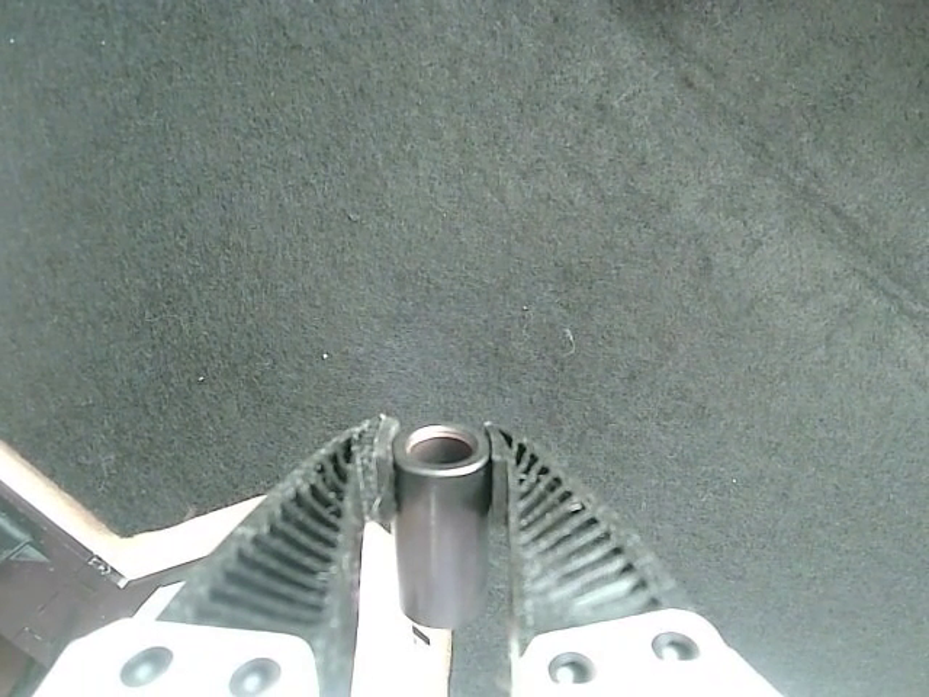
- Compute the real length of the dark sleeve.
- 4.1 centimetres
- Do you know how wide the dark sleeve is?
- 1.8 centimetres
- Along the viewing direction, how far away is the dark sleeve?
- 12.3 centimetres
